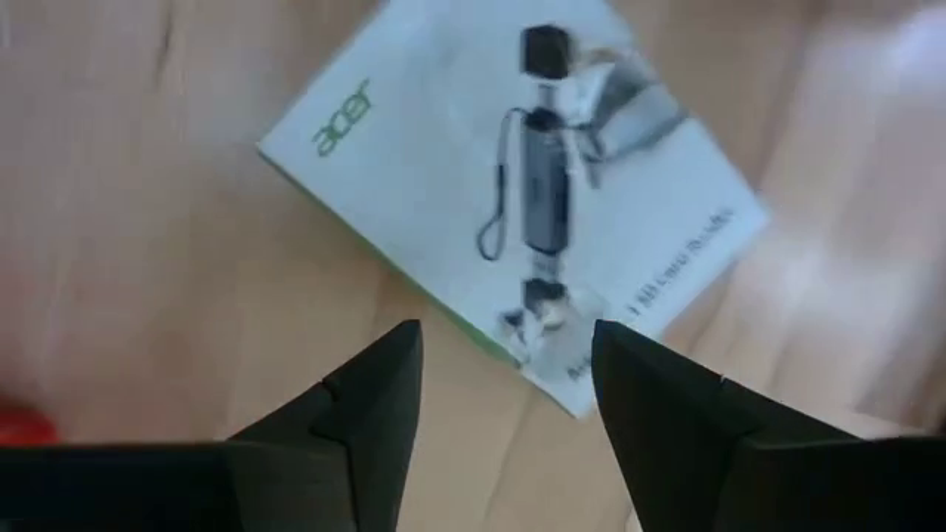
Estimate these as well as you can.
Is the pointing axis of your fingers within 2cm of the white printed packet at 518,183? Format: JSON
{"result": false}
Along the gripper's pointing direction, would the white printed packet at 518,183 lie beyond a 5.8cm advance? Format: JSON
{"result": false}
